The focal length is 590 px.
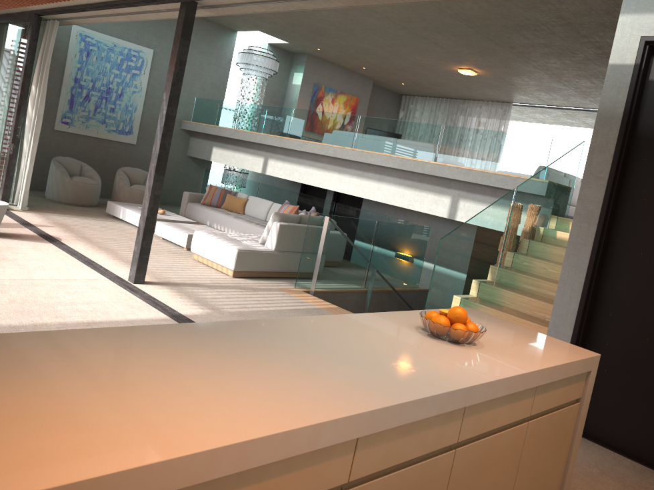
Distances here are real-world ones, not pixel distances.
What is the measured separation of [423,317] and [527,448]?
0.74m

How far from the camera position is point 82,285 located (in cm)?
572

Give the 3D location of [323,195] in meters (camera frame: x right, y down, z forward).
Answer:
(-0.07, -1.10, 12.89)

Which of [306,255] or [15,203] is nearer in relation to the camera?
[306,255]

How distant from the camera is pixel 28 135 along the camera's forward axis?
899cm

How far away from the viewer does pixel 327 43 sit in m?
12.8

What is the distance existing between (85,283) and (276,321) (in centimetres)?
398

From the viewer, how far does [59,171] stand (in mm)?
10330

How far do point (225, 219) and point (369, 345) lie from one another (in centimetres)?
815

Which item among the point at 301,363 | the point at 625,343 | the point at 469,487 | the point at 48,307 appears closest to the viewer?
the point at 301,363

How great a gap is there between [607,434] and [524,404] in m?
2.32

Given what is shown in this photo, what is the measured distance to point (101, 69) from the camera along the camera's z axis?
1154 cm

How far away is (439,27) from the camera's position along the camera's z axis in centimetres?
982

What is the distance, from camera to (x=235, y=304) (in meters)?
6.14

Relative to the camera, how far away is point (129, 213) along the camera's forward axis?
9.58 metres

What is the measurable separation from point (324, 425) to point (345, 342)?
2.55 feet

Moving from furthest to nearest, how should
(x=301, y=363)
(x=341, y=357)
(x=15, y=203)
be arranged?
(x=15, y=203)
(x=341, y=357)
(x=301, y=363)

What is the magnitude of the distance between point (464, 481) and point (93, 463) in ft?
5.25

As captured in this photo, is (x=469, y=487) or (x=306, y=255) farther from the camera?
(x=306, y=255)

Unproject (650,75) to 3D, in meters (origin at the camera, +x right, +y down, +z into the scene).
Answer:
(2.41, -1.26, 4.32)

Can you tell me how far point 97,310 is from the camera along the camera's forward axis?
509 centimetres

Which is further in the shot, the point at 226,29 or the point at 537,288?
the point at 226,29

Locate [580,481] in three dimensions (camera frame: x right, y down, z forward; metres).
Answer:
(1.55, 1.44, 3.75)
